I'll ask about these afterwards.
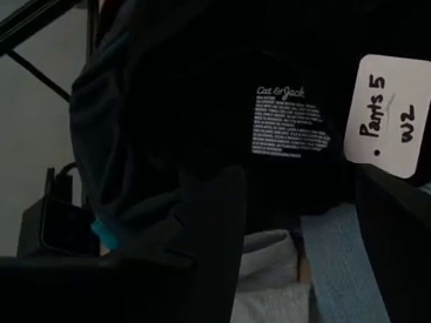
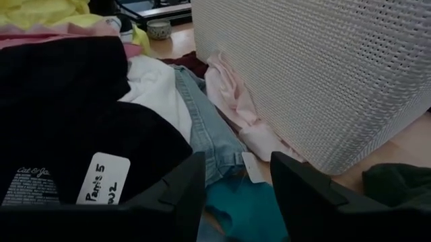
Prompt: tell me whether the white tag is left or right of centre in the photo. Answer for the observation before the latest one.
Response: Right.

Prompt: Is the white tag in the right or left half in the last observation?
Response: Left.

